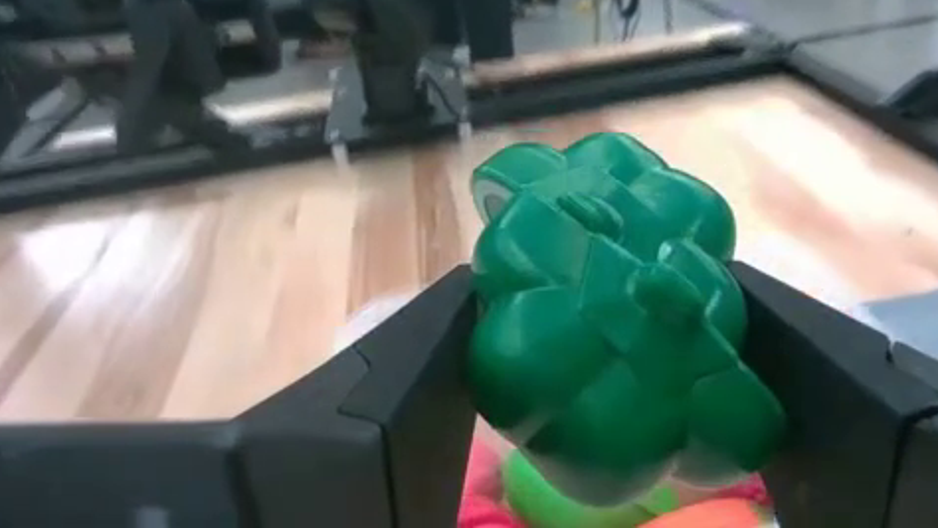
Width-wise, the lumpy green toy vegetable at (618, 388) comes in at 4 cm.
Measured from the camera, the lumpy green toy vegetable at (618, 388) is 8 cm away.
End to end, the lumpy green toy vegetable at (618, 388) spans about 5 cm.
